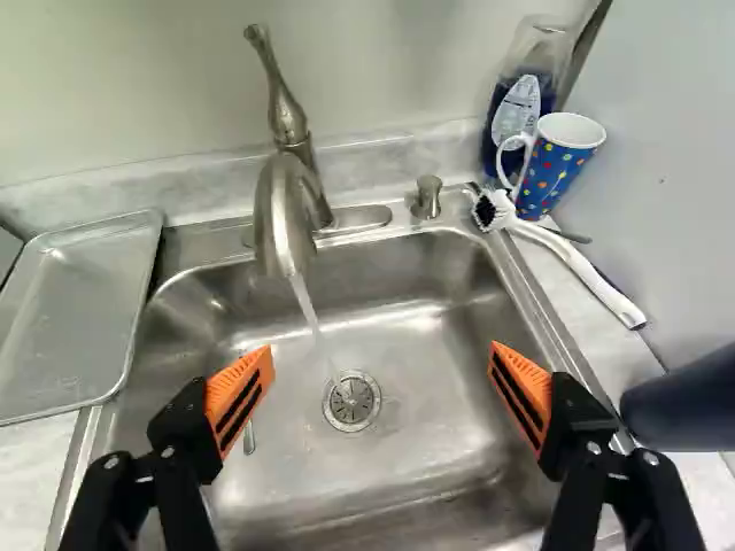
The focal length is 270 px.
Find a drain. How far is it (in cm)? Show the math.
Pixel: (351, 403)
Endpoints: (326, 393), (378, 410)
Size in the image = √((378 − 326)² + (410 − 393)²) = 55 px
True size ≈ 10.7 cm
Distance from the camera = focal length × true size ÷ size in the image = 270 × 10.7 ÷ 55 = 52.5 cm
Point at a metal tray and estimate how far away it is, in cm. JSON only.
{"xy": [79, 310], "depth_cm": 39.0}
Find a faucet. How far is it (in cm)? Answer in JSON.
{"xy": [280, 219], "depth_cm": 21.6}
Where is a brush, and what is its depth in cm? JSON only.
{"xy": [596, 285], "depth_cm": 38.1}
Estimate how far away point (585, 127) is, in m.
0.373
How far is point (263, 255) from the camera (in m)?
0.216
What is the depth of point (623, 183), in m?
0.354
